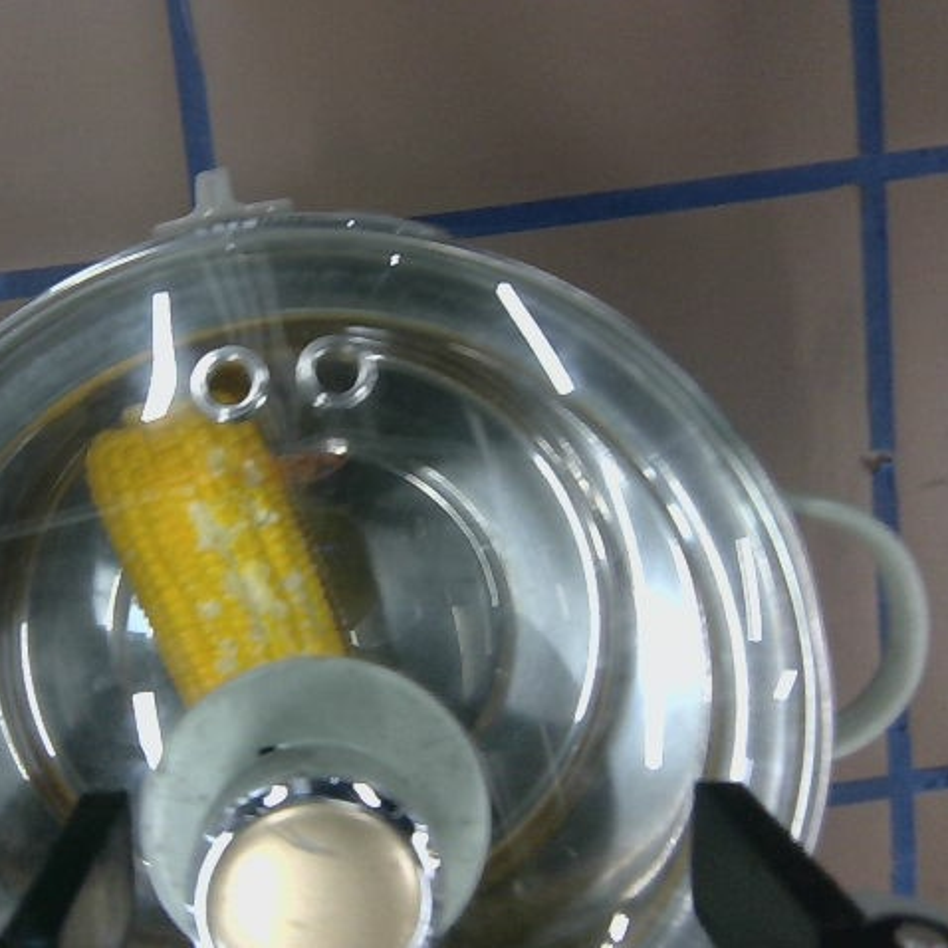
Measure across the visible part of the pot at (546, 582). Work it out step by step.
Physical size ~ 14.3 cm
Edge pixels: (314, 215), (314, 909)
Apparent size = 909 - 215 = 694 px
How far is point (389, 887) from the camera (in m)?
0.152
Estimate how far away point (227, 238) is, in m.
0.210
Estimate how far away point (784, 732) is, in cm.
21.9
